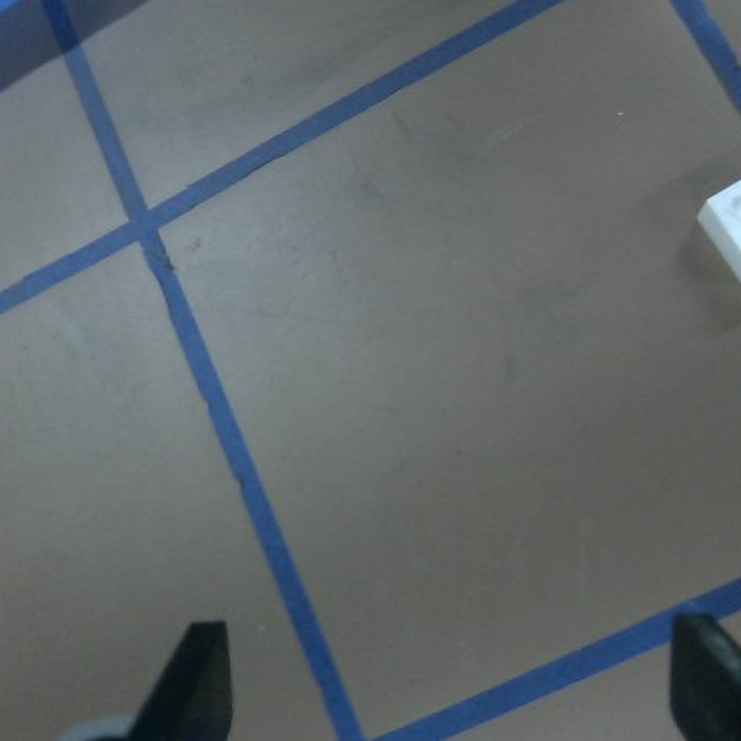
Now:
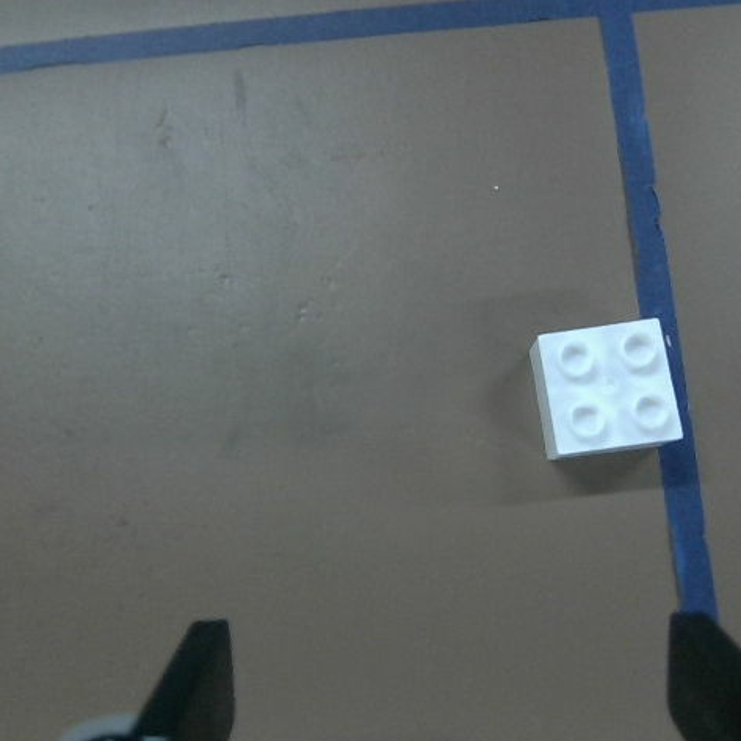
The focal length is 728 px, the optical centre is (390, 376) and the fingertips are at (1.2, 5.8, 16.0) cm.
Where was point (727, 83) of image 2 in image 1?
out of view
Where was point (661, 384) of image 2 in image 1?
out of view
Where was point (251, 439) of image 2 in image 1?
[522, 361]
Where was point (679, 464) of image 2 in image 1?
out of view
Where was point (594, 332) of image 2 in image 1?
out of view
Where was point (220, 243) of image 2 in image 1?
[438, 238]
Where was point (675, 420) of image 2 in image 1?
out of view
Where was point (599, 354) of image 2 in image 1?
out of view
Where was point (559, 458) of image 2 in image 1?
out of view
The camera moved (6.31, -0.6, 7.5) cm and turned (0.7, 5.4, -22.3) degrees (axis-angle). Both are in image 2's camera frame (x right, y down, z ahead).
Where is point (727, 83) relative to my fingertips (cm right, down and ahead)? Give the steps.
In image 1: out of view, so can't triangulate
Depth by eye ≈ 22.1 cm
Right of the camera = (x − centre x) × depth / focal length = (727 − 390) × 22.1 / 728 = 10.2 cm
Down from the camera = (y − centre y) × depth / focal length = (83 − 376) × 22.1 / 728 = -8.9 cm
Offset = (right, down, depth) − fingertips = (10.2, -8.9, 22.1) − (1.2, 5.8, 16.0) = (9.0, -14.7, 6.1) cm
Between the fingers? no
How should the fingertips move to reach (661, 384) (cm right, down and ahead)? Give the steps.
In image 1: out of view, so can't triangulate
Depth by eye ≈ 18.6 cm
Right of the camera = (x − centre x) × depth / focal length = (661 − 390) × 18.6 / 728 = 6.9 cm
Down from the camera = (y − centre y) × depth / focal length = (384 − 376) × 18.6 / 728 = 0.2 cm
Offset = (right, down, depth) − fingertips = (6.9, 0.2, 18.6) − (1.2, 5.8, 16.0) = (5.7, -5.6, 2.6) cm
Between the fingers? no
